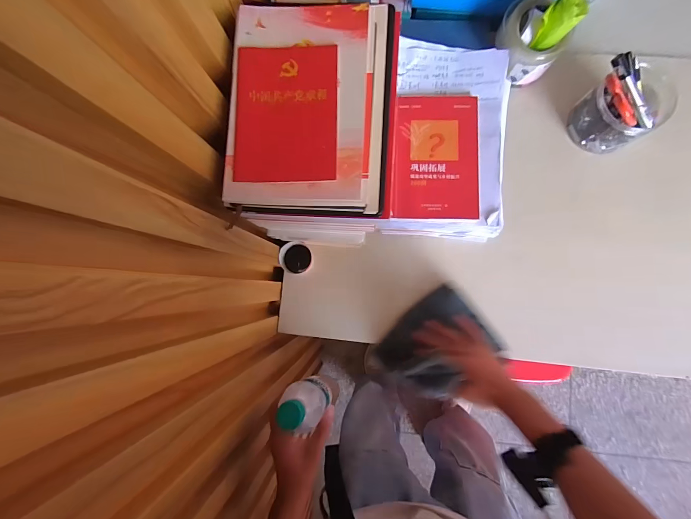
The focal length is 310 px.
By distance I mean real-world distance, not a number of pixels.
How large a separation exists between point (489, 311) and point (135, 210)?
981mm

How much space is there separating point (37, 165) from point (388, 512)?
630mm

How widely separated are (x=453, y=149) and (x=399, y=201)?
0.128 meters

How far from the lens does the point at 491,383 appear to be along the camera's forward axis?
18.89 inches

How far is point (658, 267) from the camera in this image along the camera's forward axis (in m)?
0.659

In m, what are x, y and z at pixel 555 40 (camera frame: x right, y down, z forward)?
(0.358, -0.372, 0.526)

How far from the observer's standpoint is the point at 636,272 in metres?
0.680

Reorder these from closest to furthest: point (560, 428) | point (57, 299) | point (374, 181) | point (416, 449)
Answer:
point (57, 299) → point (374, 181) → point (560, 428) → point (416, 449)

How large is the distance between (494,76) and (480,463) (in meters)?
0.758

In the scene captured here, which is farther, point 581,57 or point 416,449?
point 416,449

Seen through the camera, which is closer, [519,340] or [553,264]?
[553,264]

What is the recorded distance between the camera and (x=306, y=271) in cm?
58.7

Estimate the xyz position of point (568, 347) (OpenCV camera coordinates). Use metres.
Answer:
(0.602, 0.238, 0.833)

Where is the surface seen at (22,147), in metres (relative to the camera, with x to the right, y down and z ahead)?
(-0.158, -0.055, 0.151)

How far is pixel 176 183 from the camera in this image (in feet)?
0.943

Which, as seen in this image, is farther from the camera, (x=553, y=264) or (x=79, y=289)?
(x=553, y=264)

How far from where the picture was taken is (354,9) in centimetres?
32.1

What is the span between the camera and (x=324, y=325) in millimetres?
585

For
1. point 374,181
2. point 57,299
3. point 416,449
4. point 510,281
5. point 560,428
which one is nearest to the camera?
point 57,299

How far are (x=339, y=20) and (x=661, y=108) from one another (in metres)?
0.577

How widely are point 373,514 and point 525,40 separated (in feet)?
2.745

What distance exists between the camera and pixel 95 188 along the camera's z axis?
0.635ft

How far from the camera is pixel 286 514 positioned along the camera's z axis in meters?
0.410
